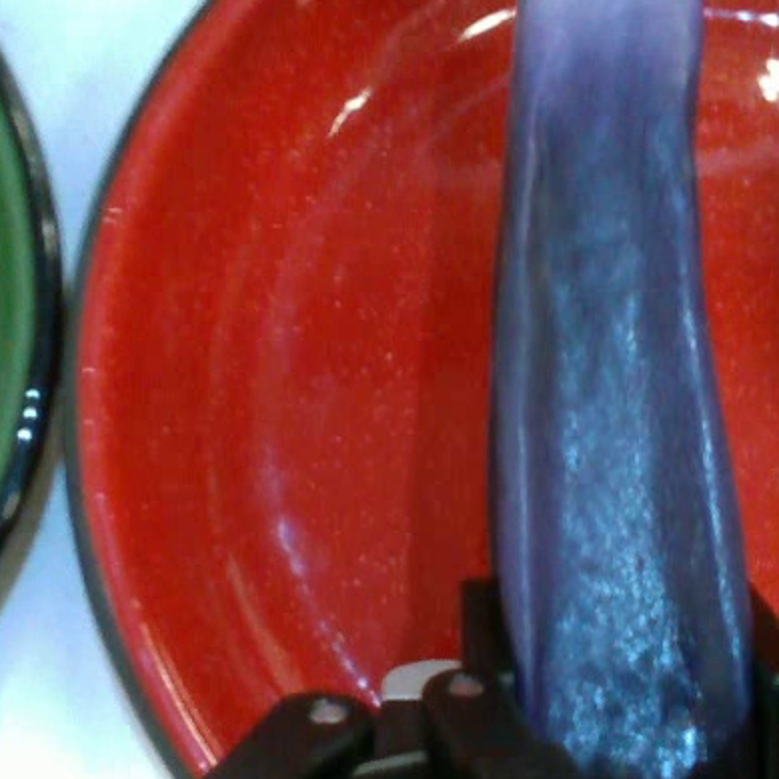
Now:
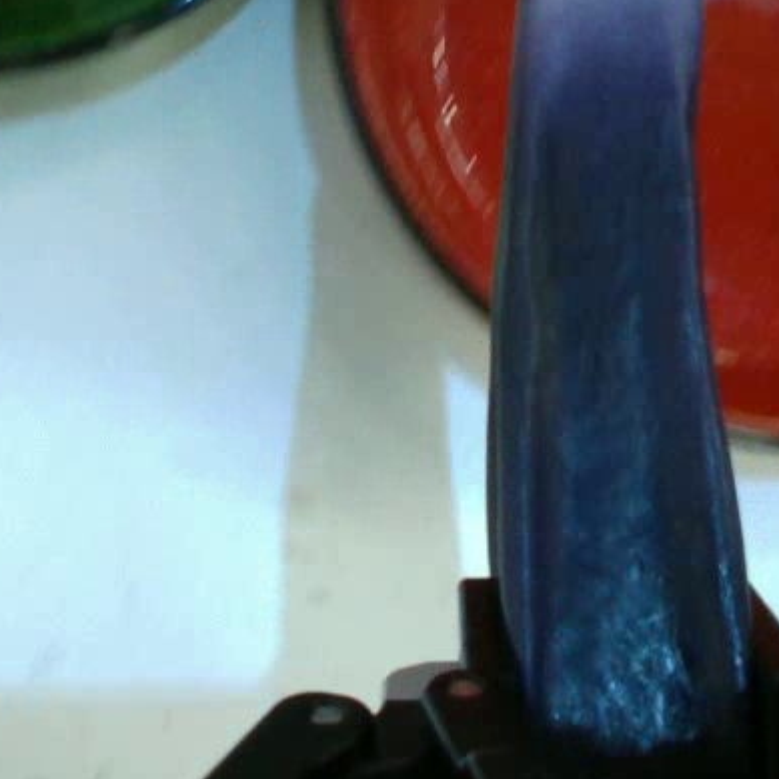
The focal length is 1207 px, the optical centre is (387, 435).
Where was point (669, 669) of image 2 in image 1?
moved
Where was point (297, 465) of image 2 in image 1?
out of view
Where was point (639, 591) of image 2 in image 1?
moved
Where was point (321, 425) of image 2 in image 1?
out of view
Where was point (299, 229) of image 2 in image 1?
out of view
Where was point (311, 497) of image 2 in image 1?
out of view
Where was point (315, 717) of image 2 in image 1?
on the gripper
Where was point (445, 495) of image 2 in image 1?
out of view
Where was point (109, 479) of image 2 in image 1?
out of view
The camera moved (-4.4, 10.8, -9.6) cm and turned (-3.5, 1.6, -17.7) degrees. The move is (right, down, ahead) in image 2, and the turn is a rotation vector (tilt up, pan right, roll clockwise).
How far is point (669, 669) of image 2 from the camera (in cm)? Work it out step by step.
Same point in image 1: it moved, so can't triangulate
Depth by eye: about 14.5 cm
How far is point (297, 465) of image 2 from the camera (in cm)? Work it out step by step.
Same point in image 1: out of view, so can't triangulate
Depth by eye: about 32.4 cm
